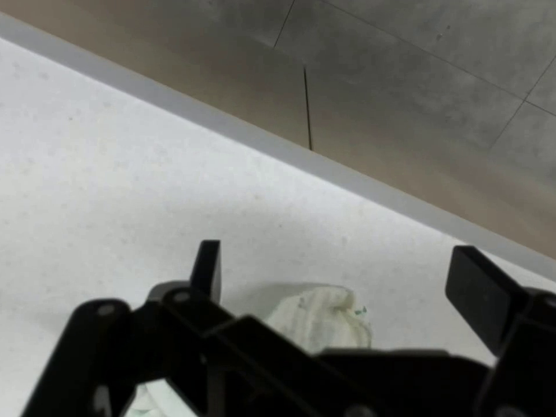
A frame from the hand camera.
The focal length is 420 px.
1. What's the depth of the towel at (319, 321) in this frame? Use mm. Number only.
267
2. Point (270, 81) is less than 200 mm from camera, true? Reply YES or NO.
NO
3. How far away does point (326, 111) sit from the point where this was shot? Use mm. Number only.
506
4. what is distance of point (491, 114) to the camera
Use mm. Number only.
1129
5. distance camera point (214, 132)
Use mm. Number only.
225
